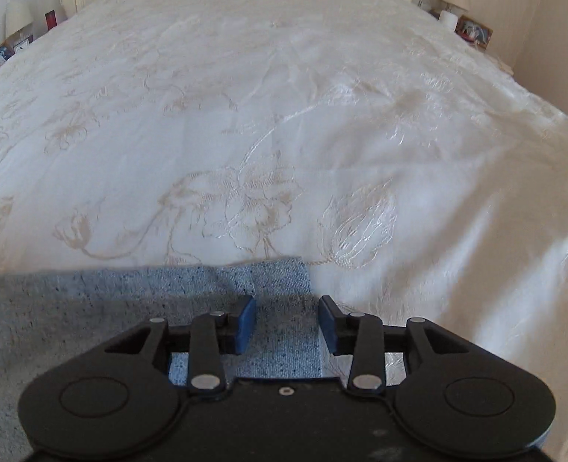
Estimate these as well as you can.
<question>Which of the surface at 230,233 and the surface at 315,337 is at the front, depth-wise? Answer in a sentence.</question>
<answer>Between the surface at 230,233 and the surface at 315,337, the one more in the foreground is the surface at 315,337.</answer>
<question>closest to cam between the surface at 434,255 and the surface at 349,400? Answer in a sentence.</question>
<answer>Of the surface at 434,255 and the surface at 349,400, nearest the camera position is the surface at 349,400.</answer>
<question>Depth reading at the surface at 145,239? No need to be exact. Answer in a sentence.</question>
<answer>The estimated depth of the surface at 145,239 from the camera is 14 cm.</answer>
<question>Looking at this photo, would you say the surface at 316,232 is nearer to the camera than the surface at 427,115?</question>
<answer>yes</answer>
